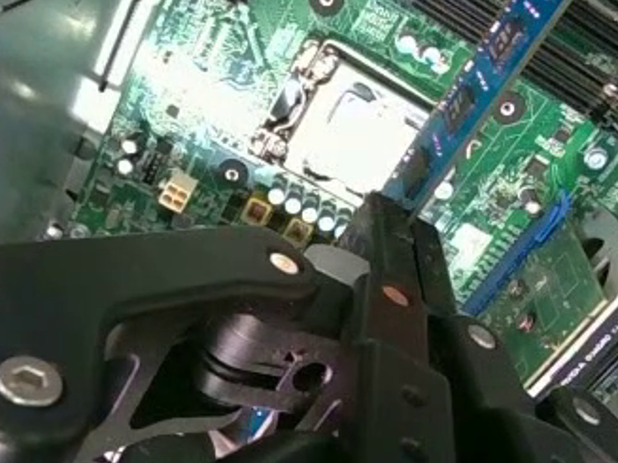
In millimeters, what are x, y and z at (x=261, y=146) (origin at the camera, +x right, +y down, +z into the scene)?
(-17, -31, 286)

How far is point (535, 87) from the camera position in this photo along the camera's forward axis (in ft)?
0.88

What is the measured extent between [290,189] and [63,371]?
0.22m

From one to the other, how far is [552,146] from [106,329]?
227 millimetres

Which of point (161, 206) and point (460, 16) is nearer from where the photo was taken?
point (460, 16)

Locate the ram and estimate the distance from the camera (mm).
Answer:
(518,25), 166 mm

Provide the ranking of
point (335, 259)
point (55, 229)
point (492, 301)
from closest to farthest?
point (335, 259) < point (492, 301) < point (55, 229)

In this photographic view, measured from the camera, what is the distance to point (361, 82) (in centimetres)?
26.9

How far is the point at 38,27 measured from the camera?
0.18m

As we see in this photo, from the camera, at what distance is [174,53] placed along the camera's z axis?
27.7cm

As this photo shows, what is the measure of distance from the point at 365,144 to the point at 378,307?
167mm

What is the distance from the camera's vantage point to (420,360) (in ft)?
0.35

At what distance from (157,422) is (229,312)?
0.061 ft

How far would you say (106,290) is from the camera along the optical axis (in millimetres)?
92

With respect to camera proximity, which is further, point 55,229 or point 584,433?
point 55,229

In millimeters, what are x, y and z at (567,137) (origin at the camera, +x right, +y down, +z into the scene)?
(95, -34, 274)

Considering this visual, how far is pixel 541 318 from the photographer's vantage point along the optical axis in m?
0.25

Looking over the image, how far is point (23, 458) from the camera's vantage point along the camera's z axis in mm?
68
